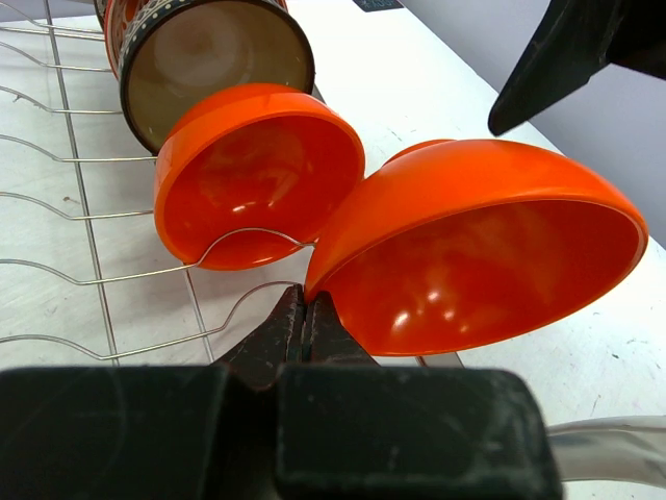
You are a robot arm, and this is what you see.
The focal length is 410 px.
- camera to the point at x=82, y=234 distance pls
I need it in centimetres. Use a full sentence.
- The estimated depth of the point at x=82, y=234 from the camera is 25.1 cm.
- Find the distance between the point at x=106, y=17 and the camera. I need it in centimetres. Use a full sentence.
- The estimated depth of the point at x=106, y=17 from the camera is 22.2 cm.
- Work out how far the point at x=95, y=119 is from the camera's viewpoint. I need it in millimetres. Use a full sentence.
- The point at x=95, y=119 has a depth from the camera of 297 mm.
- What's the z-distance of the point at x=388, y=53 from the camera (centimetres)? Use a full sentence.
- From the viewpoint of this photo, the point at x=388, y=53 is 53.7 cm away.
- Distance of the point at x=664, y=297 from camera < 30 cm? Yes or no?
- no
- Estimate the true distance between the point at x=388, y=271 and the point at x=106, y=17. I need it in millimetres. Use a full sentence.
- Taking depth into account, the point at x=388, y=271 and the point at x=106, y=17 are 207 mm apart.
